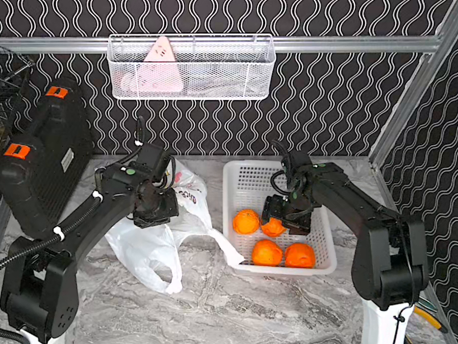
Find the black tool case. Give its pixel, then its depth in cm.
(39, 173), 89.8 cm
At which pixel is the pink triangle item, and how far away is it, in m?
(159, 72), 0.880 m
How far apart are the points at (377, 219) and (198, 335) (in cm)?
48.8
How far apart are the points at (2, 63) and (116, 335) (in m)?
0.77
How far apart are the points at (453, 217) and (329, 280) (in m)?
0.33
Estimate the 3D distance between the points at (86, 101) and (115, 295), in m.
0.57
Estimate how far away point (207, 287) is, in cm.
95.1
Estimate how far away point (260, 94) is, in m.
0.93
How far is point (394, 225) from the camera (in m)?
0.59
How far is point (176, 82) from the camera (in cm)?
89.9
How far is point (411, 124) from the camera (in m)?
1.10
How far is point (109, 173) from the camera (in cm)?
65.4
